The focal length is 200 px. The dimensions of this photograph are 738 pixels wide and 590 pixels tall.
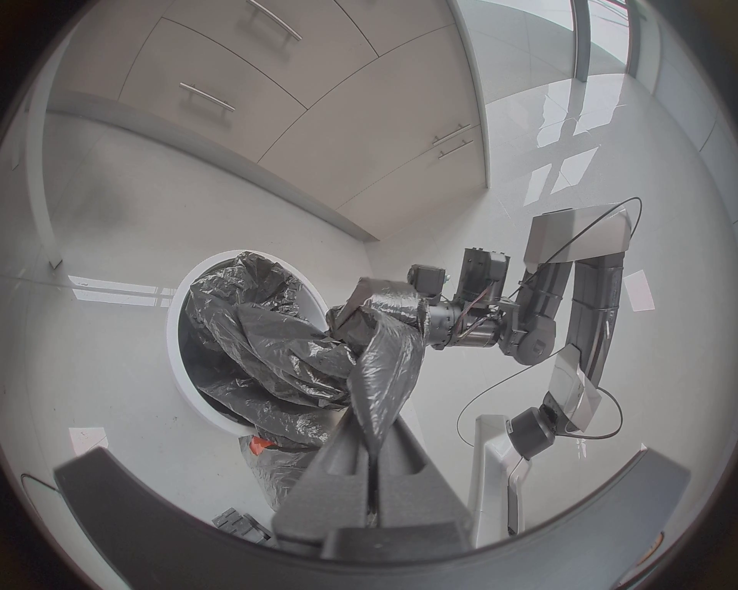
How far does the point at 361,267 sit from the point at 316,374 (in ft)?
3.252

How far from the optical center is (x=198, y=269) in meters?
0.171

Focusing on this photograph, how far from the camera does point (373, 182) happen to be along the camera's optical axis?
2.327 ft

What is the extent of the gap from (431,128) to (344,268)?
66.7 centimetres

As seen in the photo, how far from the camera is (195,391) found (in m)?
0.126

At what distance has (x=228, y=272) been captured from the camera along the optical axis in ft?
0.523

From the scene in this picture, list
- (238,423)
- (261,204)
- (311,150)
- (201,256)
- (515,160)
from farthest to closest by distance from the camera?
(515,160), (261,204), (311,150), (201,256), (238,423)

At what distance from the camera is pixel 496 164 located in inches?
32.09

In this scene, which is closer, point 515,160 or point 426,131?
point 426,131

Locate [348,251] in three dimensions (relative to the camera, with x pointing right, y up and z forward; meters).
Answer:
(-0.109, 0.232, 1.016)

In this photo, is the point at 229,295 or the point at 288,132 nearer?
the point at 229,295

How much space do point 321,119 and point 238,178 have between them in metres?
0.348

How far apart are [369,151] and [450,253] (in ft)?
1.986

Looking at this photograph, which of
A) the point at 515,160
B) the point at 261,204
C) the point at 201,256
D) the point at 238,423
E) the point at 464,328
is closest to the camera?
the point at 238,423

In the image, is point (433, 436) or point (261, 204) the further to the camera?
point (433, 436)

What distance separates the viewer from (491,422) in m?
0.298

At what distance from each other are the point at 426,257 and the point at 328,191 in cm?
58.0

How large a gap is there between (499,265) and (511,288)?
0.763 metres

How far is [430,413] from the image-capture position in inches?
36.11

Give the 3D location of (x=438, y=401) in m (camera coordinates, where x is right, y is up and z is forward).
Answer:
(0.351, -0.536, 0.905)

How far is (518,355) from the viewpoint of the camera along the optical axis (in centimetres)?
21.0

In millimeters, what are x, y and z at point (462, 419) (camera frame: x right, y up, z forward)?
(462, -613, 833)

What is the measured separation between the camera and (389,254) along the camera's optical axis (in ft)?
3.665
